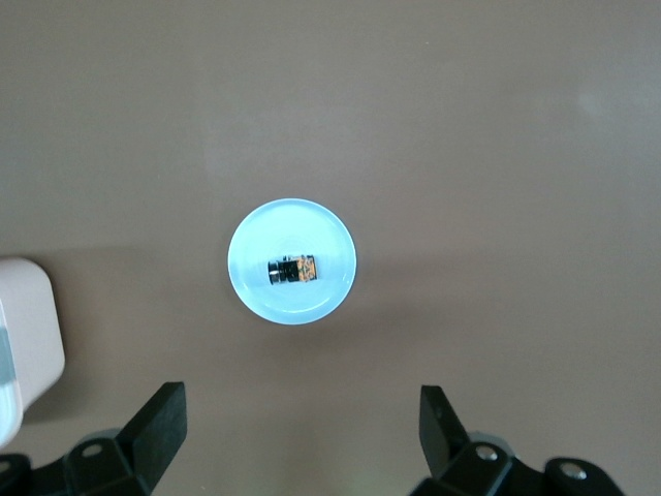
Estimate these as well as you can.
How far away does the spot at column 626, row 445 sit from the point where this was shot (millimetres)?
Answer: Roughly 671 millimetres.
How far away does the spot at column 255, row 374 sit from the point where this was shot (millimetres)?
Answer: Roughly 618 millimetres.
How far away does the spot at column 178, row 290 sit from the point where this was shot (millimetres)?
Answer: Roughly 593 millimetres.
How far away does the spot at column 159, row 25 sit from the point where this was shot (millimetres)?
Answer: Roughly 539 millimetres.
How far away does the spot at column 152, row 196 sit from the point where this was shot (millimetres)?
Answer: Roughly 571 millimetres.
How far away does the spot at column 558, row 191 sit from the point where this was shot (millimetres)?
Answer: Roughly 601 millimetres.
